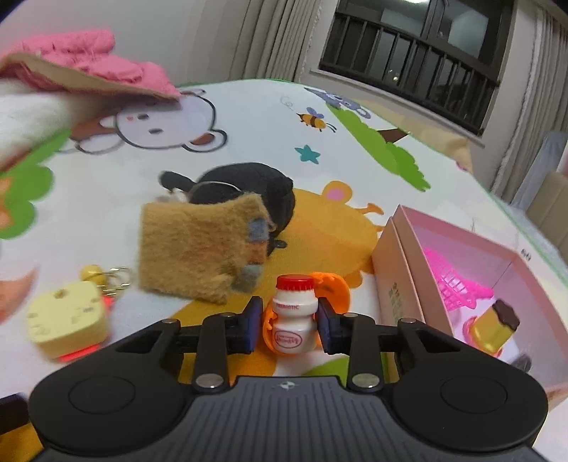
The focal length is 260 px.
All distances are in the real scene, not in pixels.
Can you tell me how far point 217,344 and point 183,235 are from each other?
0.107m

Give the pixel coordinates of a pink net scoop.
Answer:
(458, 284)

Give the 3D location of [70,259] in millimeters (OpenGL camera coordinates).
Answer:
(-179, -17, -162)

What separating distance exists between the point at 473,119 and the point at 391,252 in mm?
2178

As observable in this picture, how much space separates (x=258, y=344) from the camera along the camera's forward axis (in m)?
0.157

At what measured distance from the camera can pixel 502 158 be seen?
155.9 centimetres

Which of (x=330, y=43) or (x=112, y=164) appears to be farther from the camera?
(x=330, y=43)

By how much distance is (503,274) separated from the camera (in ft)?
0.829

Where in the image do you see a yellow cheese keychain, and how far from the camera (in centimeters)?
(67,316), 10.4 centimeters

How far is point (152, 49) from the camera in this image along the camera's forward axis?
0.843m

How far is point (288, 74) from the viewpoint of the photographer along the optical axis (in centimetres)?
163.1

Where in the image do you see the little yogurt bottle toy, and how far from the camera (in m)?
(293, 320), 0.120 m

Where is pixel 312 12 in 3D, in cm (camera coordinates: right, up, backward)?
(17.2, 160.3, -135.3)

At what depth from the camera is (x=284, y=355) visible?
156 millimetres

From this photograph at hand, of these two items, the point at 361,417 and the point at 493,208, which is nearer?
the point at 361,417

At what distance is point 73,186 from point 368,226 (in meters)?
0.362

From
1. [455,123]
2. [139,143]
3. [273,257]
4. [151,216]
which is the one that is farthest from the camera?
[455,123]

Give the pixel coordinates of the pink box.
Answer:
[398,270]

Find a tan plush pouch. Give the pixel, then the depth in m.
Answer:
(199, 252), 0.167 m

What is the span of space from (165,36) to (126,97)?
0.895m

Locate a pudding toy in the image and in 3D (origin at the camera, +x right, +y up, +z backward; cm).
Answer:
(495, 327), at (18.3, -7.8, -17.1)

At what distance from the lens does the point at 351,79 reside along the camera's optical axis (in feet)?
5.469

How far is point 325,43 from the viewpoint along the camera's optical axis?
1544 millimetres
